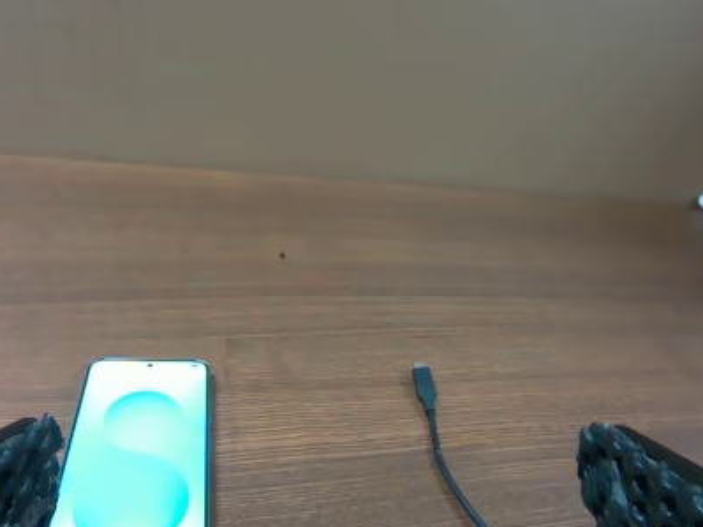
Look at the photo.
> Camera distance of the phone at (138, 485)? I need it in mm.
268 mm
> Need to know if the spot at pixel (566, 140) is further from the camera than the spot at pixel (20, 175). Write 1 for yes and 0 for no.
1
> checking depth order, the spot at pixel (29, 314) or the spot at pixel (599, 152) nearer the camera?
the spot at pixel (29, 314)
